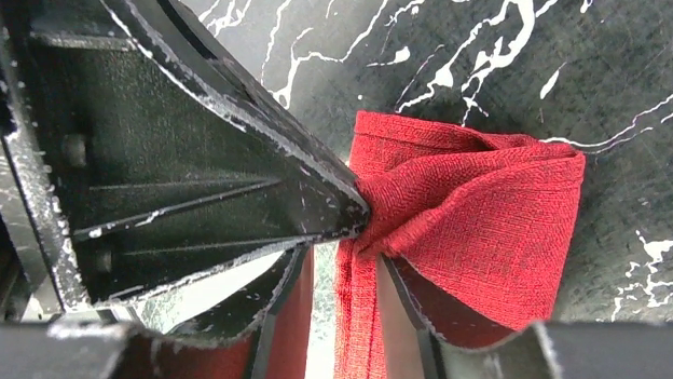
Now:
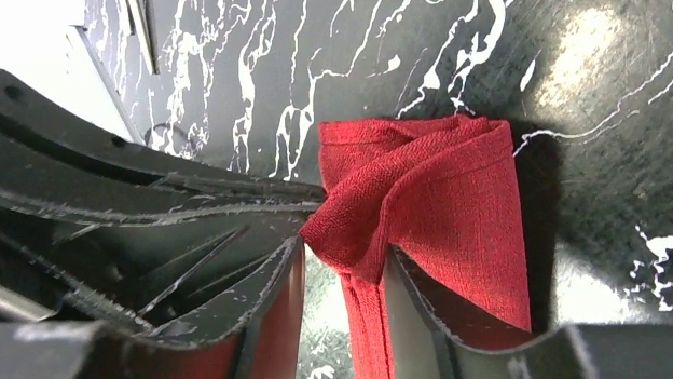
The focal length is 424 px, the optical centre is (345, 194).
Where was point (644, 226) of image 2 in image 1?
[644, 231]
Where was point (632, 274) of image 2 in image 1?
[627, 274]
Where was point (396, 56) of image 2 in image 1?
[405, 48]
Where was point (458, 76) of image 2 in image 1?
[475, 76]
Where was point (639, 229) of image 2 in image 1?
[639, 233]
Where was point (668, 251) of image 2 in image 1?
[663, 253]
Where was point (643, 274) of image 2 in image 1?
[637, 274]
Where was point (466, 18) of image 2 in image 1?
[491, 22]
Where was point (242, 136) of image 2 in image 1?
hidden
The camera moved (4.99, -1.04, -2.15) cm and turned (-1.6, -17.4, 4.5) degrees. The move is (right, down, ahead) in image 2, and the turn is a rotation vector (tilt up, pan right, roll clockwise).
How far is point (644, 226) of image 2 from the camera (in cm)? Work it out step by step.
Match in image 1: (644, 231)
Lens distortion: small
Without the rotation = (644, 231) rotated by (1.6, 17.4, -4.5) degrees = (901, 192)
Parallax in x = 901 - 644 = 257 px
Pixels from centre = 901 - 345 = 556 px
Depth = (focal length * move right - pixels from centre * move ahead) / parallax = (424 * 4.99 - 556 * (-2.15)) / 257 = (2115.76 - (-1195.4)) / 257 = 3311.16 / 257 = 12.9 cm
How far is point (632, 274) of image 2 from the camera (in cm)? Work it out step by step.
Match in image 1: (627, 274)
Lens distortion: small
Without the rotation = (627, 274) rotated by (1.6, 17.4, -4.5) degrees = (874, 250)
Parallax in x = 874 - 632 = 242 px
Pixels from centre = 874 - 345 = 529 px
Depth = (focal length * move right - pixels from centre * move ahead) / parallax = (424 * 4.99 - 529 * (-2.15)) / 242 = (2115.76 - (-1137.35)) / 242 = 3253.11 / 242 = 13.4 cm
